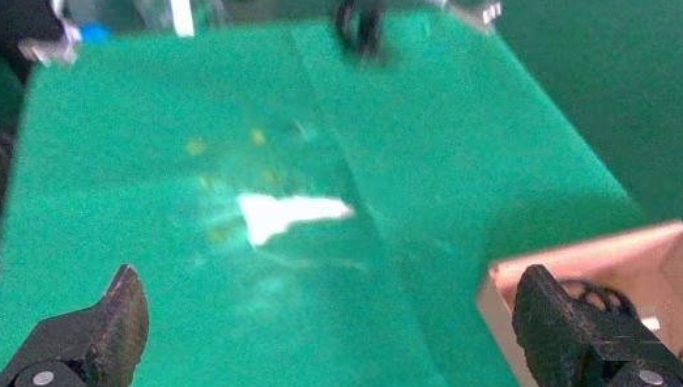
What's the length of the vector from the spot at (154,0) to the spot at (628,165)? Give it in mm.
Looks like 1795 millimeters.
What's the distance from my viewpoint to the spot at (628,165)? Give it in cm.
Somewhere near 171.1 centimeters.
